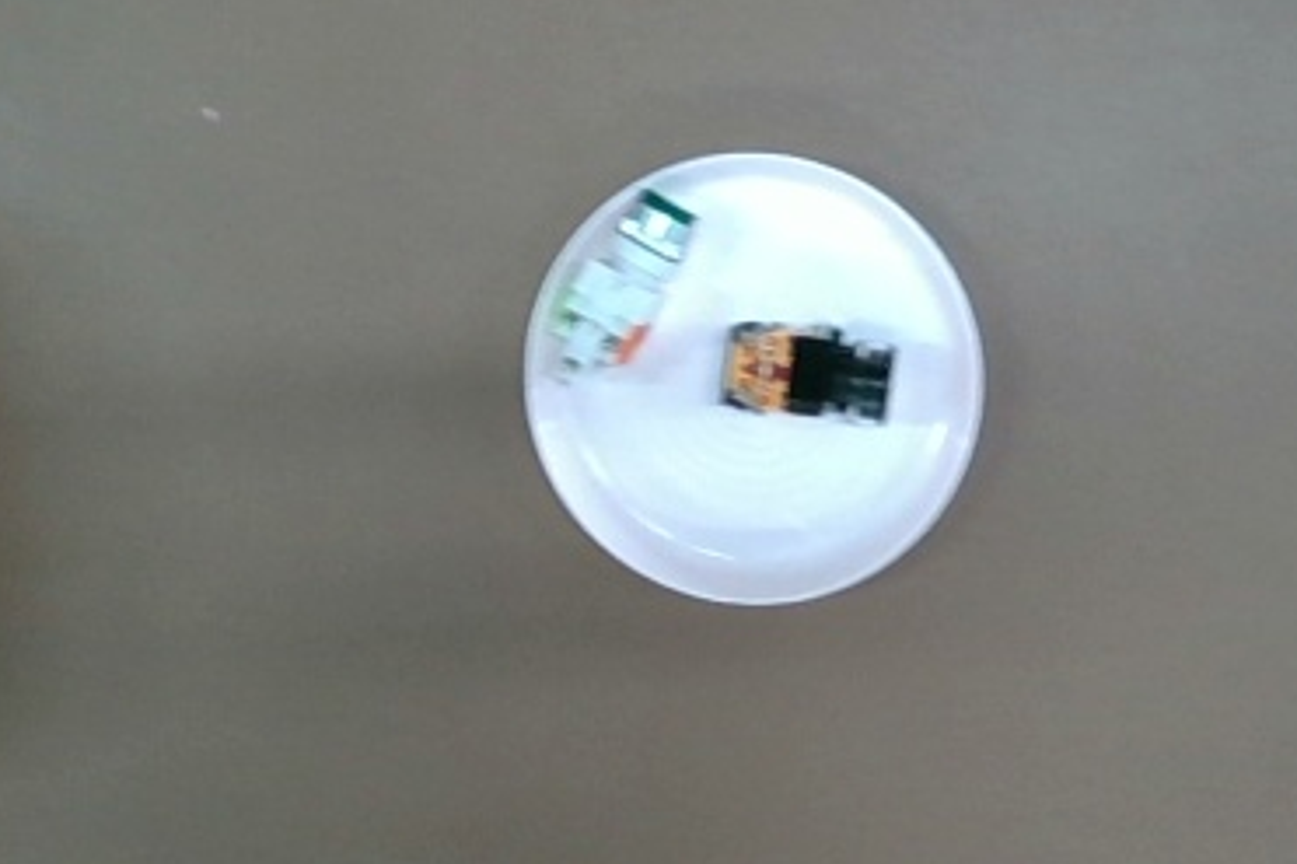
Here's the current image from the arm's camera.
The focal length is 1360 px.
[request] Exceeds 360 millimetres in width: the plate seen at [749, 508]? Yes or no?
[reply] no
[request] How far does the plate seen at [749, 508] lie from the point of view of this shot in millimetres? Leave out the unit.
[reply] 571
